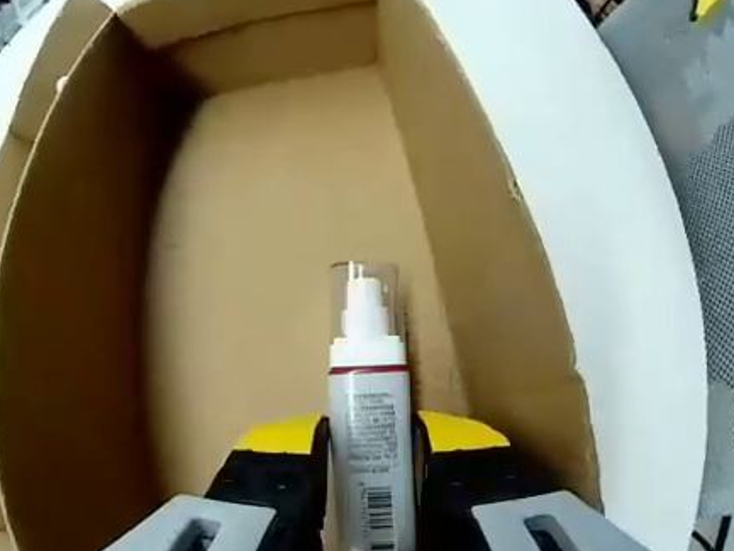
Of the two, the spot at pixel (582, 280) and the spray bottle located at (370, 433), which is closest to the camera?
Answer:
the spray bottle located at (370, 433)
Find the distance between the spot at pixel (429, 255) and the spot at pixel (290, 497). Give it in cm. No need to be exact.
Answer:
approx. 12 cm
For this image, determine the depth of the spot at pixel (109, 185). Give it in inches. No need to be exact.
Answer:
approx. 5 in
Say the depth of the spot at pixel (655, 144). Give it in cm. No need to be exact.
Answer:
approx. 18 cm
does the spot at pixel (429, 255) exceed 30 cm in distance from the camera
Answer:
no
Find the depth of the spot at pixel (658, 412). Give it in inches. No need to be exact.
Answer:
approx. 5 in
